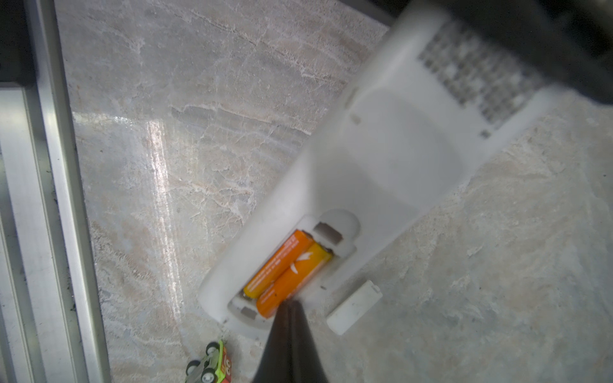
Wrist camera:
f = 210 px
To reach the white remote control, the hand has to go right.
Relative to the gripper, the loose white battery cover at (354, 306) is on the right.
The aluminium rail lies roughly 19.6 cm from the fingertips.
In the wrist camera view, aligning the jaws with the batteries takes a move of 0.0 cm right and 2.5 cm up.
Seen from the hand camera, aiming at the white remote control calls for a shift up.
The remaining forward travel before the fingers are even with the loose white battery cover is 8.2 cm.
